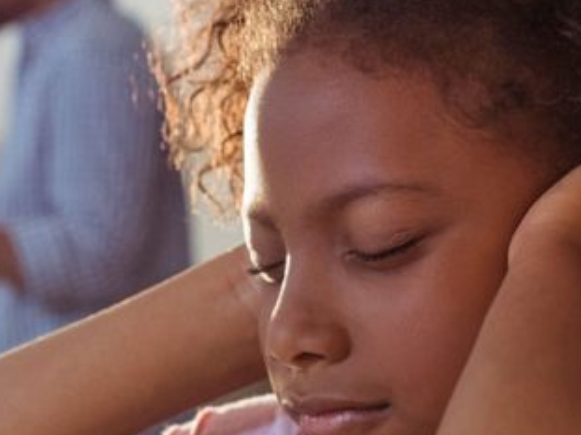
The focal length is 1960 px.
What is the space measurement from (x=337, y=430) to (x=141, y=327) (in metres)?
0.23

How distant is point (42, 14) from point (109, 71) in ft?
0.63

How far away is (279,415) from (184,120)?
17 cm

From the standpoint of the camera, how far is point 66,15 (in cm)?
225

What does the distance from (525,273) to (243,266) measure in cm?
27

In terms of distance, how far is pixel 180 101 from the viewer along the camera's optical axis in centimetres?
108

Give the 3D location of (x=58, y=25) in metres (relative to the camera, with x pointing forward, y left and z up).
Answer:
(2.25, 0.27, 0.22)

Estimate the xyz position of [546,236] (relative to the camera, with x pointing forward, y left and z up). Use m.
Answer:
(0.71, -0.09, -0.01)

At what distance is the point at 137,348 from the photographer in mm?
952

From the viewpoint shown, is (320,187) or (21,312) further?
(21,312)

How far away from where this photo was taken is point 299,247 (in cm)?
74

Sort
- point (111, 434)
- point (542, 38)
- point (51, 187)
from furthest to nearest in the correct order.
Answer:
point (51, 187) > point (111, 434) > point (542, 38)

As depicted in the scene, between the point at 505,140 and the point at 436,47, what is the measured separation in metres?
0.05

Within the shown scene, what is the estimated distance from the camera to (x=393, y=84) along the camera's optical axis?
2.44 ft

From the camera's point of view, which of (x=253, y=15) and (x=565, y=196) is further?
(x=253, y=15)

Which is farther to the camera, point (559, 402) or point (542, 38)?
point (542, 38)

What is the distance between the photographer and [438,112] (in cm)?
74

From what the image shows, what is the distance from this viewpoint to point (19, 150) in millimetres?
2239

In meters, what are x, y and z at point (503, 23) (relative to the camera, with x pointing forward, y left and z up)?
(0.77, -0.08, 0.08)

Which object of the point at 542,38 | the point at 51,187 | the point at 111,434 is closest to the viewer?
the point at 542,38

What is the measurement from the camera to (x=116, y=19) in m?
2.21

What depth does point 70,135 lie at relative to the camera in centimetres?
214

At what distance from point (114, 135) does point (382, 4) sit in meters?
1.37
